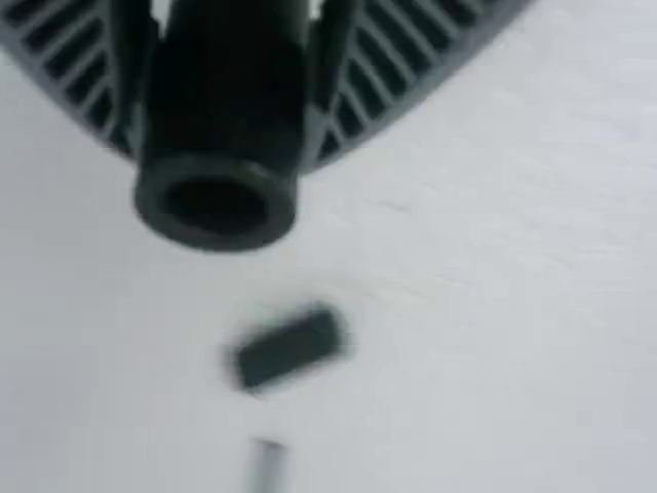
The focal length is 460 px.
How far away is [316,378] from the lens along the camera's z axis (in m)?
0.256

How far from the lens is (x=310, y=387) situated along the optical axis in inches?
10.01

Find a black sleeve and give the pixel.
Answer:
(218,164)

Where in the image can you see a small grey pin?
(268, 461)
